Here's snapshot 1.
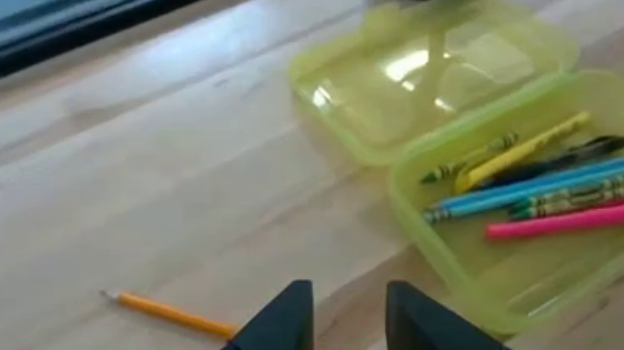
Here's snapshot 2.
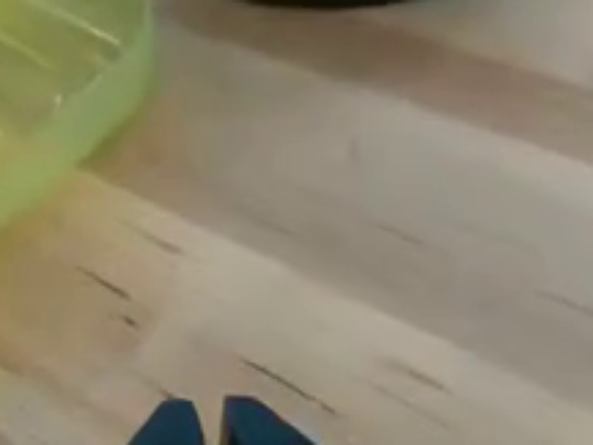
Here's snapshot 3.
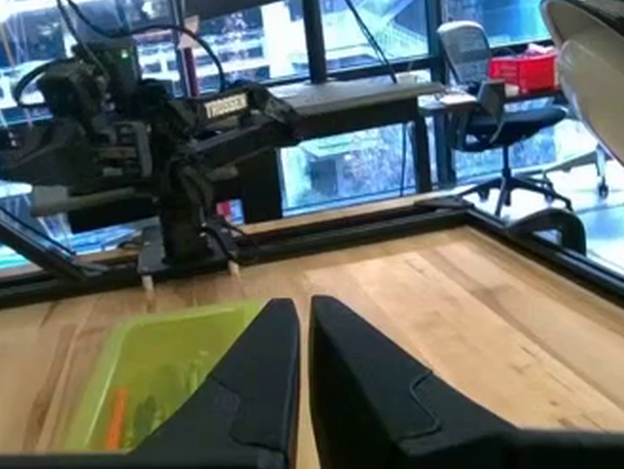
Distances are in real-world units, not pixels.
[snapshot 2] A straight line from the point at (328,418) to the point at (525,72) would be 3.3 inches long.
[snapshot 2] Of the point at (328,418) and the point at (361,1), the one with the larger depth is the point at (361,1).
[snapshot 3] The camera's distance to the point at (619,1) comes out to 10.3 inches.
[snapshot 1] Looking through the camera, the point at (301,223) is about 14.5 inches away.
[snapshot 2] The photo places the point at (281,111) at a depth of 7.8 inches.
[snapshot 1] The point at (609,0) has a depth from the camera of 20.4 inches.
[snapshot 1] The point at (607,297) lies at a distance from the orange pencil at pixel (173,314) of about 11.6 inches.
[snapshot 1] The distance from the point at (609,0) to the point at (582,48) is 3.2 inches.
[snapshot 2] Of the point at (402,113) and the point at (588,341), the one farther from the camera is the point at (402,113).
